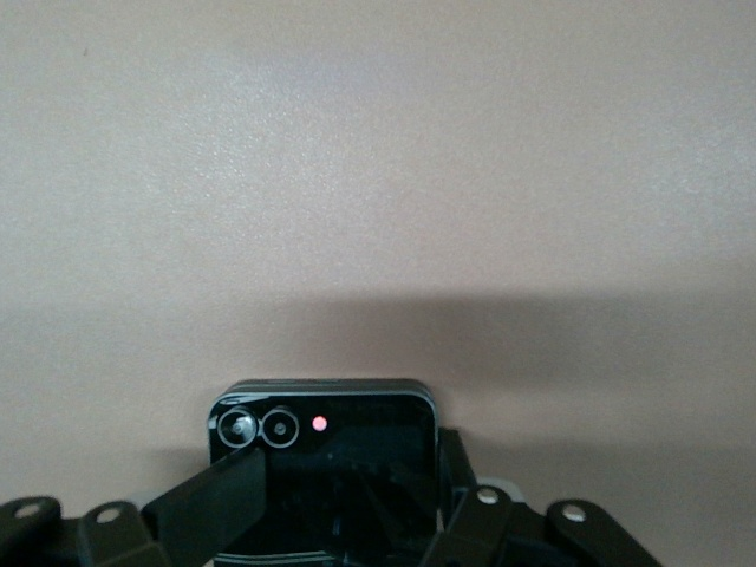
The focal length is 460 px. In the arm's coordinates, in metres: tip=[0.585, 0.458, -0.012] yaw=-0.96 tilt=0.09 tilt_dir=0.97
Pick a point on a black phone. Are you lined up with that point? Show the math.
Black phone: pixel (323, 455)
Spot straight below the gripper: (350, 451)
Gap right in the picture ≈ -0.006 m
Gap up in the picture ≈ 0.008 m
Picture right, in the arm's axes = (cos(yaw), sin(yaw)) = (cos(-0.96), sin(-0.96)) = (0.574, -0.819)
Picture up, in the arm's axes = (-sin(yaw), cos(yaw)) = (0.819, 0.574)
Move = gap right * picture right + gap up * picture up = -0.006 * (0.574, -0.819) + 0.008 * (0.819, 0.574) = (0.003, 0.010) m
New position = tip + move = (0.585, 0.458) + (0.003, 0.010) = (0.588, 0.468) m
Distance to move = sqrt(0.003^2 + 0.010^2) = 0.010 m
Lined up (within 0.02 m)? 0.010 < 0.02, so yes
